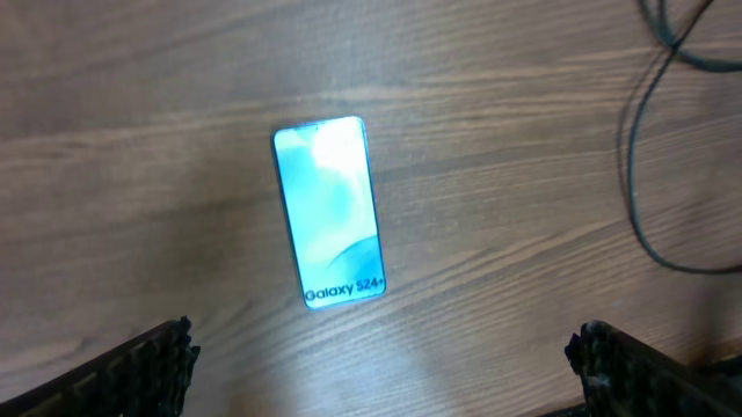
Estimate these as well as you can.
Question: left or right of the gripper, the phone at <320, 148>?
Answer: left

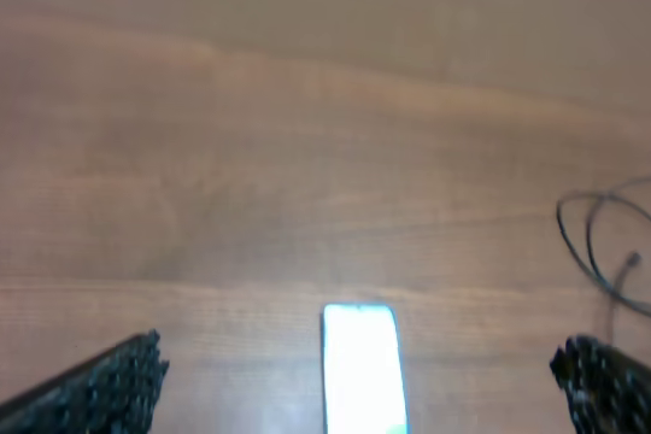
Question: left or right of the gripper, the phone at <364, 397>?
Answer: right

